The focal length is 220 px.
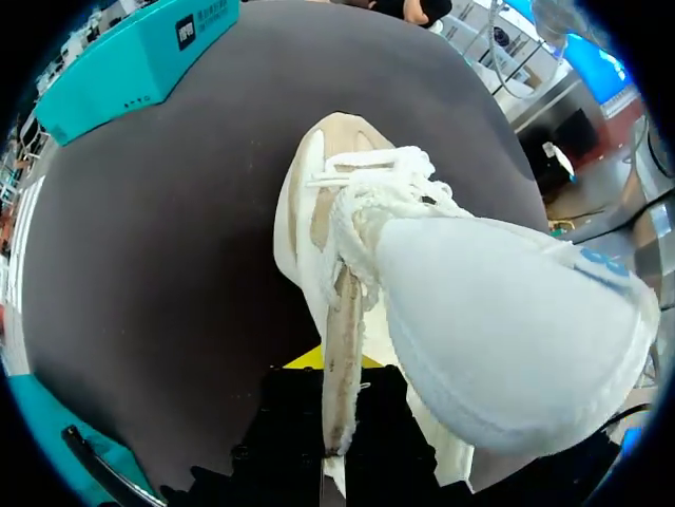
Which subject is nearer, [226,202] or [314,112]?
[226,202]

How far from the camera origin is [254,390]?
141 millimetres

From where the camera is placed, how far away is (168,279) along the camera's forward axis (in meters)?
0.14

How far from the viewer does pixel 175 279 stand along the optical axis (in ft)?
0.47

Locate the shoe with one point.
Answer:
(343, 318)

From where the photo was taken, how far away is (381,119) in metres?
0.22

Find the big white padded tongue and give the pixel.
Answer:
(506, 338)

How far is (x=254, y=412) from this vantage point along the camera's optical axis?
5.36 inches

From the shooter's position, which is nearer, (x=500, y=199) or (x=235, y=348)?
(x=235, y=348)

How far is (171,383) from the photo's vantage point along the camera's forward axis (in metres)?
0.12

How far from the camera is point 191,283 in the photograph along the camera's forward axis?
14.7 cm

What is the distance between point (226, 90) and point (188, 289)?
234 millimetres

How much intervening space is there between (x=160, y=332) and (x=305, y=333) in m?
0.12

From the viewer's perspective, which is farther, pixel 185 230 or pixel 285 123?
pixel 285 123

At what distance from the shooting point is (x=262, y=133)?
0.18 m

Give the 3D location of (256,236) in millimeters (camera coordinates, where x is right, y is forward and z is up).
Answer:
(-61, 166, 18)

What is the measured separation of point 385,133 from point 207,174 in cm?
18.8

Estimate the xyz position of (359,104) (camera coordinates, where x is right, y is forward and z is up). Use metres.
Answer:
(0.028, 0.219, 0.184)

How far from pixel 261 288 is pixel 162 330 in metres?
0.09
